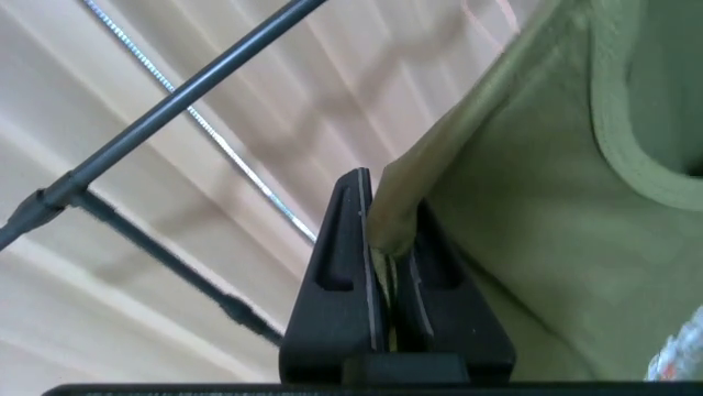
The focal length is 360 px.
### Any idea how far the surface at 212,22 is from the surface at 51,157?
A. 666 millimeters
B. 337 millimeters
B

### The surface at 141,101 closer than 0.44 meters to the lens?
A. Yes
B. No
B

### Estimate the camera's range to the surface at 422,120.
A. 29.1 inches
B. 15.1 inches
A

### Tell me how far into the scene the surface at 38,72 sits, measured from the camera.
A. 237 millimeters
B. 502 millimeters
B

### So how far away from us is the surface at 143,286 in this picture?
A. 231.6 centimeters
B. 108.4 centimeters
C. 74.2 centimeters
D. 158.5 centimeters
C

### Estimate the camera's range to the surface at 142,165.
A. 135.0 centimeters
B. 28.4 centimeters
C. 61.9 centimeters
C

